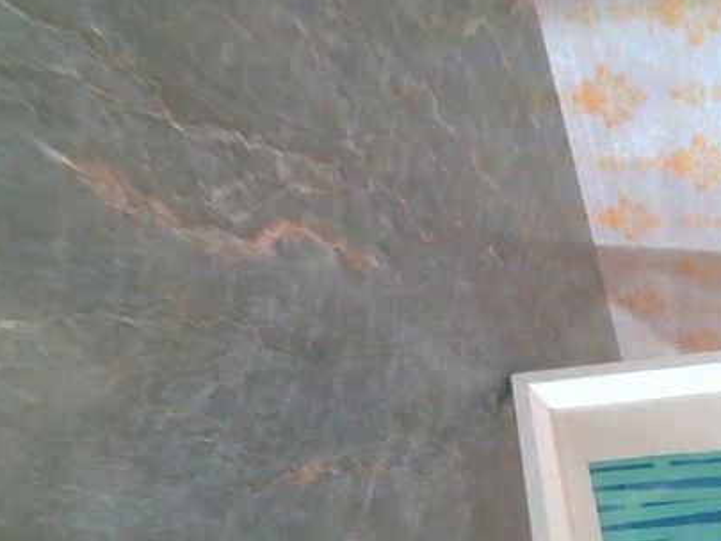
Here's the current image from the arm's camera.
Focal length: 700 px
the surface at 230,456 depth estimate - 0.272 m.
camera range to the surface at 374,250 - 0.344 m.
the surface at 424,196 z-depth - 0.380 m.
